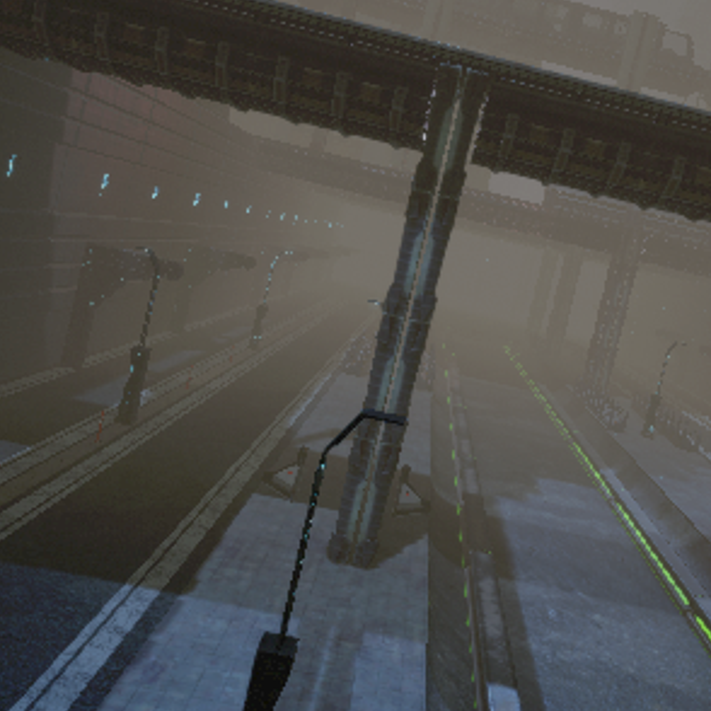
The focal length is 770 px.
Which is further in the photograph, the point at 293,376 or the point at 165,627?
the point at 293,376

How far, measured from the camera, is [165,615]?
15.8m

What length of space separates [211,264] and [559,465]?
69.9 ft

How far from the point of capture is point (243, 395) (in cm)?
3349

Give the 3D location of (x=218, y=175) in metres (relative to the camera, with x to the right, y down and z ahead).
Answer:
(-7.52, -10.52, 45.41)

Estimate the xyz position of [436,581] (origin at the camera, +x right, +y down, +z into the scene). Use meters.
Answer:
(2.24, 5.75, 20.57)

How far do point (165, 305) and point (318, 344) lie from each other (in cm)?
1058

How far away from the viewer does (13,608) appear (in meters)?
15.2

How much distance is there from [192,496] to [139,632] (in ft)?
22.1

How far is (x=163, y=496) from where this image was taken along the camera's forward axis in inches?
841

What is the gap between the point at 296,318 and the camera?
2379 inches

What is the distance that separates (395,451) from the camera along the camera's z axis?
1869 cm

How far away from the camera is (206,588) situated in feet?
55.9

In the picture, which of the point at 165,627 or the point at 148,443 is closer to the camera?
the point at 165,627

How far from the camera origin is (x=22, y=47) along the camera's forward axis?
18990 millimetres

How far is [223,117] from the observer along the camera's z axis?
4519 cm

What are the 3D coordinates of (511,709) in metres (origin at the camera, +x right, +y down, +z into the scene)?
(3.07, 6.66, 15.13)

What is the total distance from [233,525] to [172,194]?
2359cm

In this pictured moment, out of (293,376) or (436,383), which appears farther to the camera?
(436,383)

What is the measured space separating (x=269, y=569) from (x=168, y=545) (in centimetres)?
233

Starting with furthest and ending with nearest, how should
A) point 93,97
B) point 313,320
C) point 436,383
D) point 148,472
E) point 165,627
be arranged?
point 313,320 > point 436,383 > point 93,97 > point 148,472 > point 165,627

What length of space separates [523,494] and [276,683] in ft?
73.1

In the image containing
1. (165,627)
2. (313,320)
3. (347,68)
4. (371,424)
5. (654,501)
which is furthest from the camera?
(313,320)
